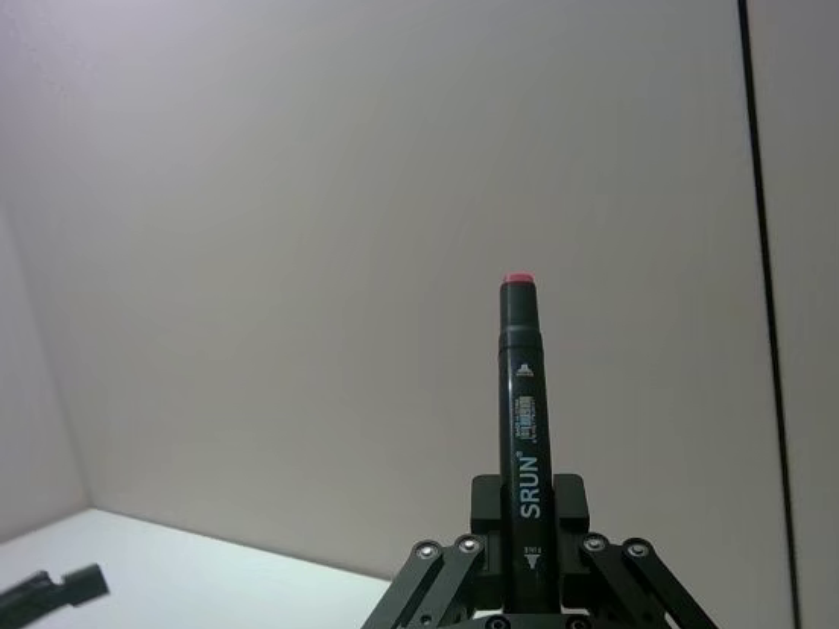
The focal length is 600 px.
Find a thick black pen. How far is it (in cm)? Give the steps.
Location: (532, 578)
Edges: (501, 443), (550, 442)
Apparent span = sqrt((550 - 501)^2 + (443 - 442)^2) = 49 px
Physical span ≈ 1.3 cm
Distance from the camera = focal length * physical span / apparent span = 600 * 1.3 / 49 = 15.9 cm
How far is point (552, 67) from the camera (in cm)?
35.4
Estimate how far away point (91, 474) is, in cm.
87.4
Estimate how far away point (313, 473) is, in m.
0.578
